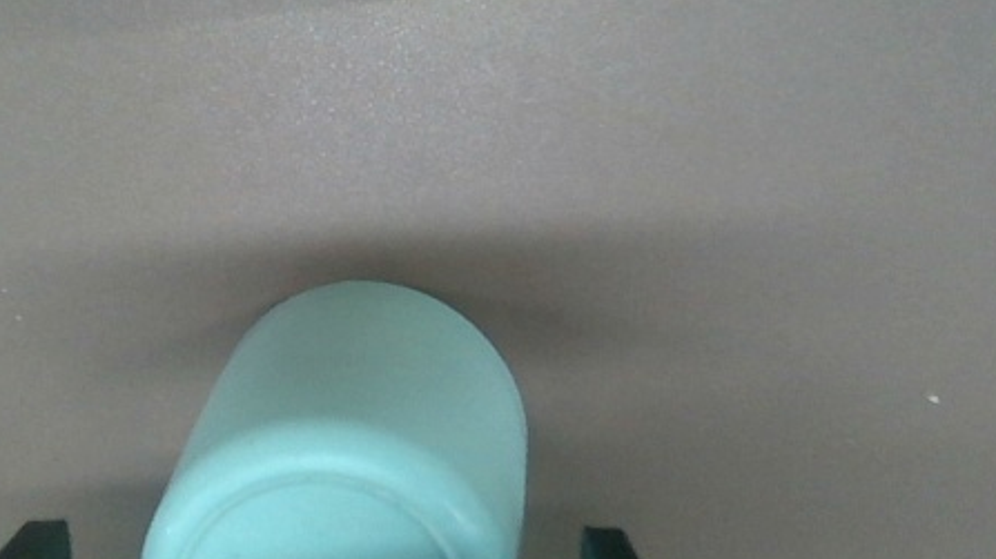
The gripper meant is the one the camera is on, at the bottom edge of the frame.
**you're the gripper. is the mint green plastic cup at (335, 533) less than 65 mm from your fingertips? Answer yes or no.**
yes

